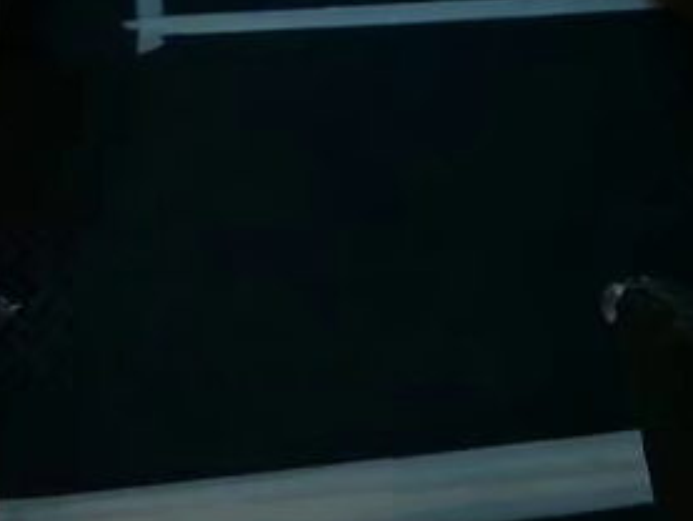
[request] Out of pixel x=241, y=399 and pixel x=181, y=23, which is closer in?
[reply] pixel x=241, y=399
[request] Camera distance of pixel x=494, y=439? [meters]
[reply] 0.922
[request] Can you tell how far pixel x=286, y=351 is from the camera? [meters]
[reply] 0.964
